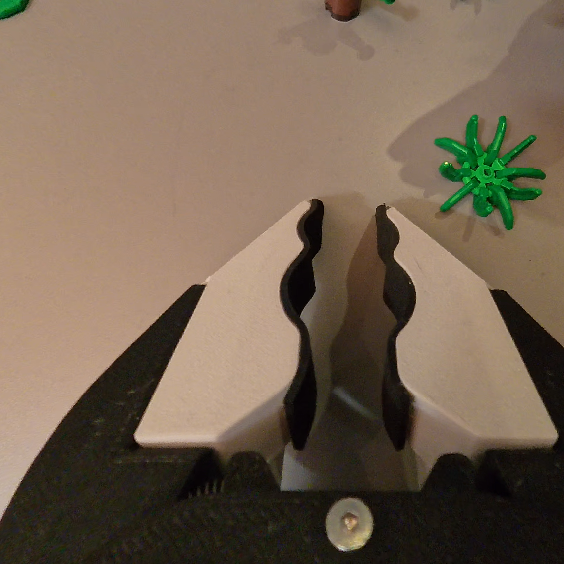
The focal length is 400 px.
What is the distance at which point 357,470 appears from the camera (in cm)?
13.8

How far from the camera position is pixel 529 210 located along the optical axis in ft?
0.479

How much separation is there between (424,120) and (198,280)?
0.110m

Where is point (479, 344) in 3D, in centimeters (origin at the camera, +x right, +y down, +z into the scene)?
(4.0, 1.3, 7.6)

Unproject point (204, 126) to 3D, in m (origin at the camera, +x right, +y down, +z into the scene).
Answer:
(-0.029, -0.061, 0.159)

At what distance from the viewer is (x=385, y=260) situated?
0.123 metres

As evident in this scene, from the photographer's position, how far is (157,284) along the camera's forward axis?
151 millimetres

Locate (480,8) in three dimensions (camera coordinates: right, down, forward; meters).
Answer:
(0.090, -0.125, 0.160)

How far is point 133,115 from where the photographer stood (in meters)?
0.161

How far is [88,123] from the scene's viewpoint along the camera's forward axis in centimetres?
16.1

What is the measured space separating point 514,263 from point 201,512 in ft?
0.454

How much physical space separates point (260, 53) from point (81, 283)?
11.1 centimetres

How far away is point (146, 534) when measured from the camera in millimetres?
56

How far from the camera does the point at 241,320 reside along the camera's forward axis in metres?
0.090

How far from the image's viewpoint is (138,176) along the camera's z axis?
15.7 centimetres
